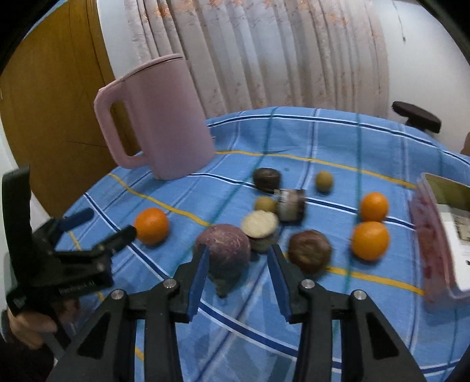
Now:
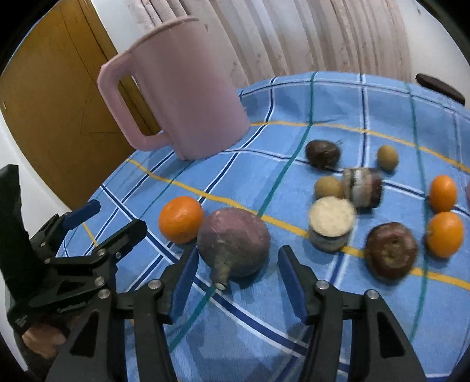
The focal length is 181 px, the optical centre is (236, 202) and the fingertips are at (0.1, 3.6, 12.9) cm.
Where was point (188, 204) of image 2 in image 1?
[156, 215]
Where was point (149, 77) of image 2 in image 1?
[136, 105]
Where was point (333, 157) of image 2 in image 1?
[273, 181]
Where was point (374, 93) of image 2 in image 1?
[324, 126]
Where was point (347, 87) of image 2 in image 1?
[302, 121]
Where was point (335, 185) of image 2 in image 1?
[268, 203]
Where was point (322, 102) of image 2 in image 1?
[277, 135]
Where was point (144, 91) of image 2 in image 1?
[131, 116]
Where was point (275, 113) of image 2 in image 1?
[238, 143]
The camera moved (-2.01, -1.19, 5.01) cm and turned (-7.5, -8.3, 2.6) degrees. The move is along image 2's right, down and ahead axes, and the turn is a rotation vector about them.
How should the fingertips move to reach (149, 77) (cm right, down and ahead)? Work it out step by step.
Match in image 1: (136, 105)
Lens distortion: too large to triangulate
Depth ≈ 17.6 cm
Right of the camera ≈ -11.6 cm
Down from the camera ≈ -16.6 cm
From the fingertips = (right, down, depth) - fingertips = (-11.6, -16.6, 17.6) - (0.1, 3.6, 12.9) = (-11.7, -20.2, 4.7) cm
Would closing now pinch that exact spot? no
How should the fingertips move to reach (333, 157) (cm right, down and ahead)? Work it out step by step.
Match in image 1: (273, 181)
Lens distortion: too large to triangulate
Depth ≈ 15.3 cm
Right of the camera ≈ 9.3 cm
Down from the camera ≈ -4.4 cm
From the fingertips = (right, down, depth) - fingertips = (9.3, -4.4, 15.3) - (0.1, 3.6, 12.9) = (9.2, -8.0, 2.4) cm
Would closing now pinch that exact spot? no
